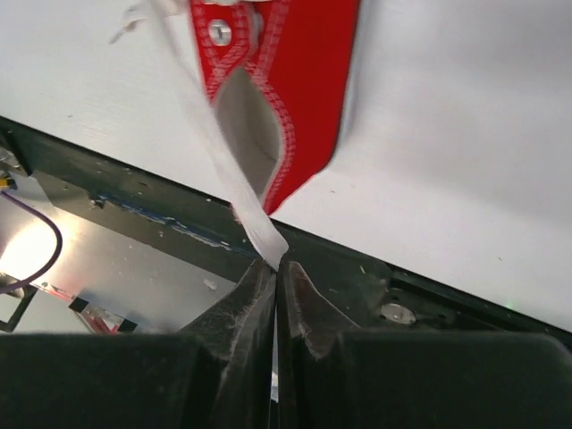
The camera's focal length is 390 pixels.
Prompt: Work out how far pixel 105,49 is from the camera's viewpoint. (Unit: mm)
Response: ~261 mm

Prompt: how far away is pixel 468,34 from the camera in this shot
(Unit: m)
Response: ~0.170 m

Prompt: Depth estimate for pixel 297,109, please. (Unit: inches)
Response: ~6.4 in

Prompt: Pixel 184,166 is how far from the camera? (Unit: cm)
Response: ~32.4 cm

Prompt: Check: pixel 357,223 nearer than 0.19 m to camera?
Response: No

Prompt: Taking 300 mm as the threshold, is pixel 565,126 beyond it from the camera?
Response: No

